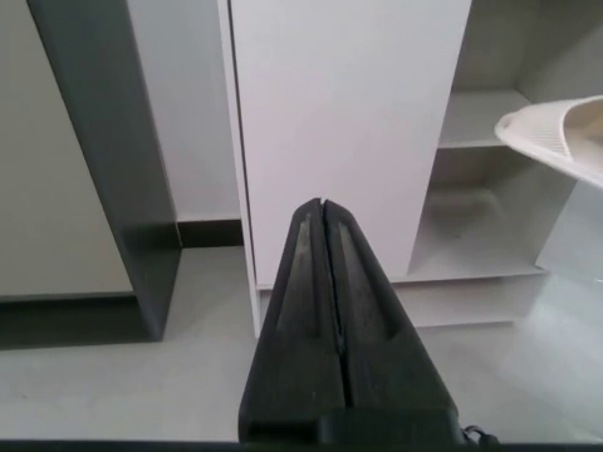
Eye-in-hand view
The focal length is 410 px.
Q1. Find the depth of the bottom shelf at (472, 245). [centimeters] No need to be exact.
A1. 72

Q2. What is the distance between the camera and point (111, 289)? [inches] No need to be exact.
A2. 25

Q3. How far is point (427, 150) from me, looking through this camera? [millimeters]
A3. 528

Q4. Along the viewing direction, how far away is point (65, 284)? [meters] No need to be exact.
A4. 0.62

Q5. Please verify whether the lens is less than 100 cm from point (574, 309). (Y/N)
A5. Y

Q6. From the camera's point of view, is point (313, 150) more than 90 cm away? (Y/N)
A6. N

